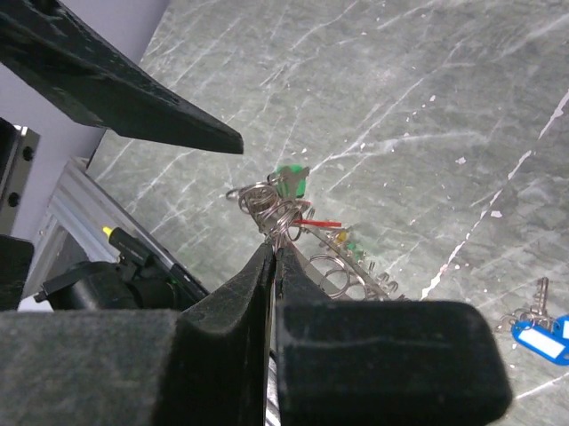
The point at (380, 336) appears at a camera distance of 0.035m.
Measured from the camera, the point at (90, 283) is 0.344m away.
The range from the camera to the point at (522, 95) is 0.319m.
